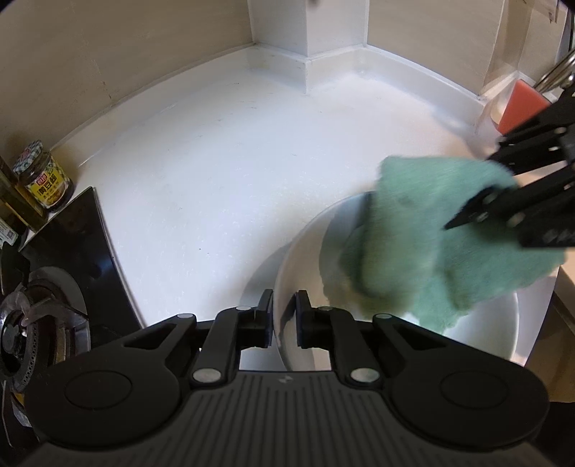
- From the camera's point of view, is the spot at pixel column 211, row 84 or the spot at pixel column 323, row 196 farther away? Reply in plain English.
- The spot at pixel column 211, row 84 is the farther one.
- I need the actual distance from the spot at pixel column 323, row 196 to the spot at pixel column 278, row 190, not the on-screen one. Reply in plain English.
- My estimate is 1.9 inches.
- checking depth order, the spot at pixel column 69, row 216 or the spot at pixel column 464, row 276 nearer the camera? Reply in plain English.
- That's the spot at pixel column 464, row 276.
